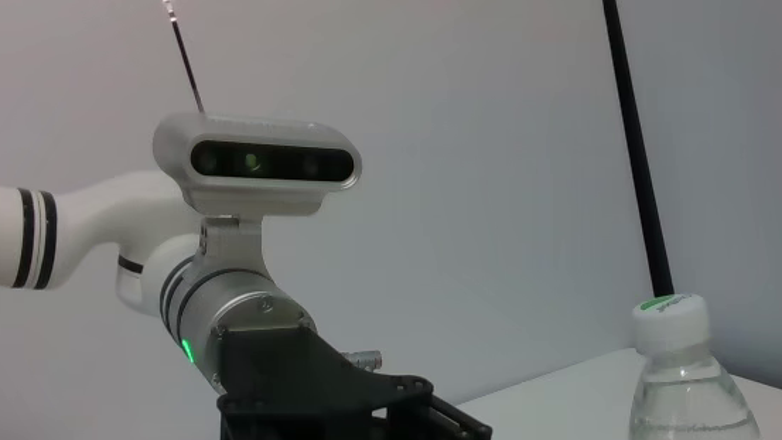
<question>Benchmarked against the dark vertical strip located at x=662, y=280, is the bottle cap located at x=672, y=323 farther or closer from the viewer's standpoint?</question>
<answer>Closer.</answer>
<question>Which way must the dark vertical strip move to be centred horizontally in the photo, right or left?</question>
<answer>Left.</answer>
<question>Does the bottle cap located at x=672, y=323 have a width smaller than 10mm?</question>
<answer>Nope.</answer>
